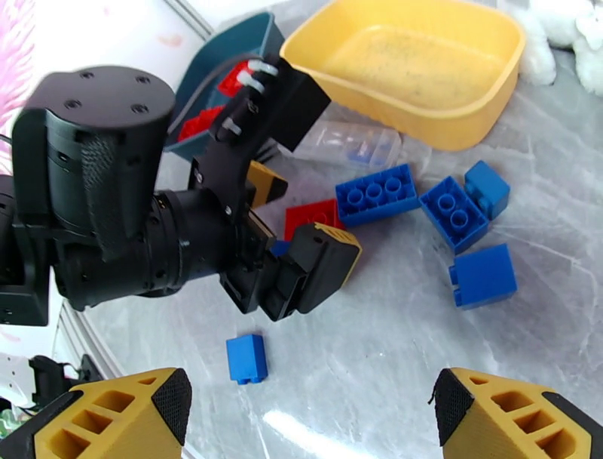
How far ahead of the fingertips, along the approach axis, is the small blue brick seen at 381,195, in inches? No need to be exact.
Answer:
7 inches.
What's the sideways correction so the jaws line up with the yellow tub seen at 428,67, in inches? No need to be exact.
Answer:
Should be 5 inches to the right.
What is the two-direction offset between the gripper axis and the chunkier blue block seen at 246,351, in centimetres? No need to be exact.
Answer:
You'd move 6 centimetres to the left and 12 centimetres down.
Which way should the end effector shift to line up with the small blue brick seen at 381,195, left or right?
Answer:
The small blue brick seen at 381,195? right.
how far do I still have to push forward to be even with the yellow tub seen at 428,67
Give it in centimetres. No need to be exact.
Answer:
Still 27 centimetres.
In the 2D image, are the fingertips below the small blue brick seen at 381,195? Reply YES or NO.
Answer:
YES.
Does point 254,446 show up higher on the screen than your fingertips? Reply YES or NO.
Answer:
NO.
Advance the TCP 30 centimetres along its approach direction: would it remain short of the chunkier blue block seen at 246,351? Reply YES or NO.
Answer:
NO
